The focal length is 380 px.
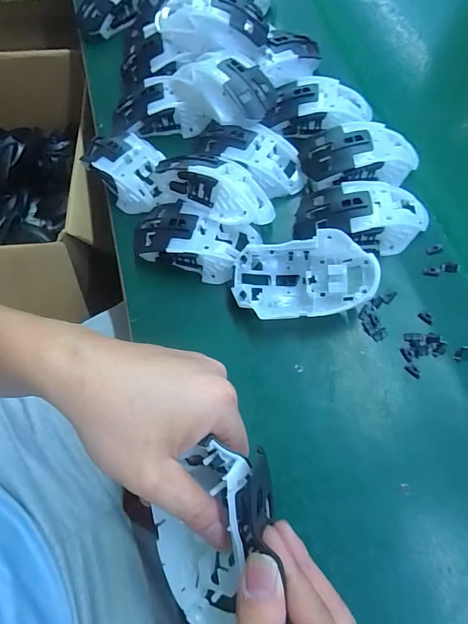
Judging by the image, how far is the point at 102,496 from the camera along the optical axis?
39.1 cm

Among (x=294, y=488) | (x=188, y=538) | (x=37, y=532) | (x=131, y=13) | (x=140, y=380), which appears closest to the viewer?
(x=140, y=380)

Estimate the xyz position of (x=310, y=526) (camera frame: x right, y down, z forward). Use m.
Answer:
(0.055, 0.154, 0.276)

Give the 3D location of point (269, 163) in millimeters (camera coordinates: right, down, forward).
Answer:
(34, -142, 366)

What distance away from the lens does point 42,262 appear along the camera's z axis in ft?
1.644

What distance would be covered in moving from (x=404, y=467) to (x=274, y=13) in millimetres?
561

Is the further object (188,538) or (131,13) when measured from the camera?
(131,13)

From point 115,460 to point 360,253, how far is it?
0.230 metres

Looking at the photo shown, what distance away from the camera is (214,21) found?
38.6cm

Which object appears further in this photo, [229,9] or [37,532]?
[229,9]

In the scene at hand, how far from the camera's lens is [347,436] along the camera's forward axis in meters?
0.296

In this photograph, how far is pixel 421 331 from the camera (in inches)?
12.60

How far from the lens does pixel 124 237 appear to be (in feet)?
1.286

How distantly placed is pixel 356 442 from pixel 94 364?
0.202 m

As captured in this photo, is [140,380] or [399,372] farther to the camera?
[399,372]

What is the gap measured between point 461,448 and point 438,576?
0.087 m

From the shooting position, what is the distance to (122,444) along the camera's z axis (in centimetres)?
19.7

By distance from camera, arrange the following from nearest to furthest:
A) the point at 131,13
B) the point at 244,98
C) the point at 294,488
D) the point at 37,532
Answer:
the point at 294,488 < the point at 37,532 < the point at 244,98 < the point at 131,13

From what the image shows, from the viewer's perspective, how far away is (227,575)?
0.751 ft

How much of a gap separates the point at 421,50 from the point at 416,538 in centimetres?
80.3

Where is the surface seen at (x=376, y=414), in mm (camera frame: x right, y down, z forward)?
(112, 80, 300)

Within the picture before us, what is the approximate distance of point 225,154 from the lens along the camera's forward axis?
1.196 ft

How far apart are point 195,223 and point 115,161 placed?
10.9 cm
